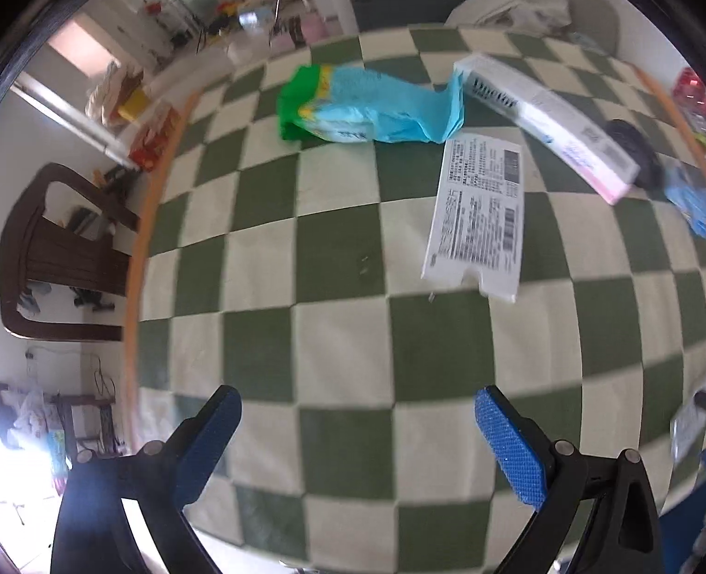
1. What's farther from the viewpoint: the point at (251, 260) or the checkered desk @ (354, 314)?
The point at (251, 260) is the farther one.
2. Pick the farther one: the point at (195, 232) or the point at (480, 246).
That would be the point at (195, 232).
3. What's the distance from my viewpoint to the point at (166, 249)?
Somewhere near 10.8 inches.
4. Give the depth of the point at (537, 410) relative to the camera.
That's 6.0 inches.
